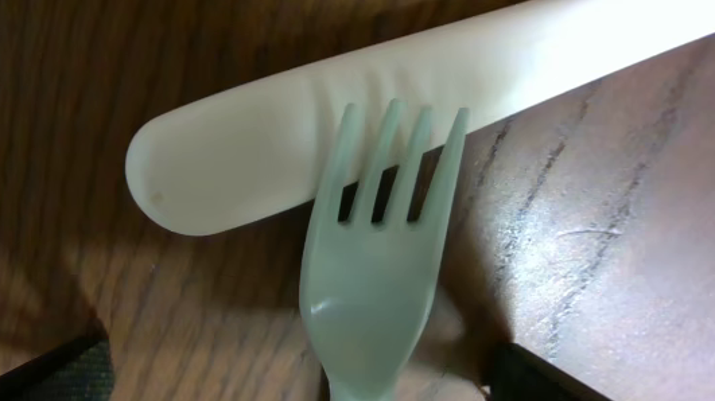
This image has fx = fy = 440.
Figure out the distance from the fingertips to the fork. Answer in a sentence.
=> The gap between the jaw tips and the fork is about 34 mm.
